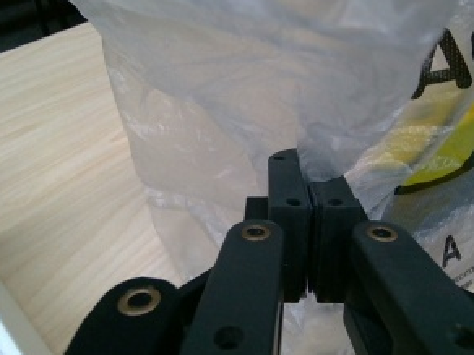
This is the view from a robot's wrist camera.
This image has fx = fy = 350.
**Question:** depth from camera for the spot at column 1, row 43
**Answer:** Somewhere near 56.8 inches.

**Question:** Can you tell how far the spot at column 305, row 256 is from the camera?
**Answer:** Maybe 3.4 inches.

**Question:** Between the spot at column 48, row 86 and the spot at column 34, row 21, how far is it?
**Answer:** Roughly 58.8 inches.

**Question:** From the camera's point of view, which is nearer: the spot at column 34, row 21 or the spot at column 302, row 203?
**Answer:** Looks like the spot at column 302, row 203.

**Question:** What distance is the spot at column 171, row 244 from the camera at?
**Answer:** About 9.3 inches from the camera.

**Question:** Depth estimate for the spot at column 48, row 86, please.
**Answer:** 13.0 inches, roughly.

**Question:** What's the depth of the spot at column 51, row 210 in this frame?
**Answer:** The depth is 10.0 inches.

